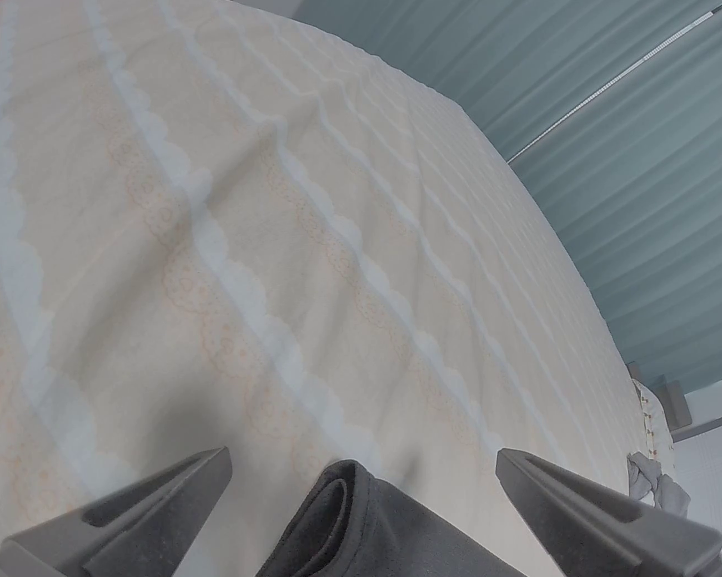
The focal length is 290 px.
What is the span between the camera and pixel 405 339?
15.9cm

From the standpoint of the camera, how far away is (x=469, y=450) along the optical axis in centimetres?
14.8

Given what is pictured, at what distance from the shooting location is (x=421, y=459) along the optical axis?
0.12 m

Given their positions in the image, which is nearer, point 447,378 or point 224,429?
point 224,429

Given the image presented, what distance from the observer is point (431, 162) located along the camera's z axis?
0.35 metres

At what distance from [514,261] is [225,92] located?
380 millimetres

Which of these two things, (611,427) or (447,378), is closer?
(447,378)

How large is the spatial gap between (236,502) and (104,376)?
0.188ft

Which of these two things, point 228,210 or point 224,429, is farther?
point 228,210

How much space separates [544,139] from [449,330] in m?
1.41

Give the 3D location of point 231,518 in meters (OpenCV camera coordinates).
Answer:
(-0.042, 0.072, 0.069)

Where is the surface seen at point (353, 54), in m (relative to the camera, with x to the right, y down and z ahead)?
(-0.014, -0.438, 0.457)

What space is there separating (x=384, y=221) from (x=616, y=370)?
3.386ft

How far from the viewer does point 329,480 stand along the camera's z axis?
0.307ft

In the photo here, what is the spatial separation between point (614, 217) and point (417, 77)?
3.860 feet

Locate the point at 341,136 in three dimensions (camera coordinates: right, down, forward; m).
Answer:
(-0.016, -0.128, 0.230)

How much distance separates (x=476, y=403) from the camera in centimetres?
17.2

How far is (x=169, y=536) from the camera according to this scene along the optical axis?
47 mm

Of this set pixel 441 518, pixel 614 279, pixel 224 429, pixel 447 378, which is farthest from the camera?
pixel 614 279

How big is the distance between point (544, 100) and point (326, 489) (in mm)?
1579

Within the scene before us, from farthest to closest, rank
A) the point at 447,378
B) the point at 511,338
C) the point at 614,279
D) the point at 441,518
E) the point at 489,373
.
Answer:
1. the point at 614,279
2. the point at 511,338
3. the point at 489,373
4. the point at 447,378
5. the point at 441,518

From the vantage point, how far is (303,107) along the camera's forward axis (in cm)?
21.6

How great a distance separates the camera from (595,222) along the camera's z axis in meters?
1.12
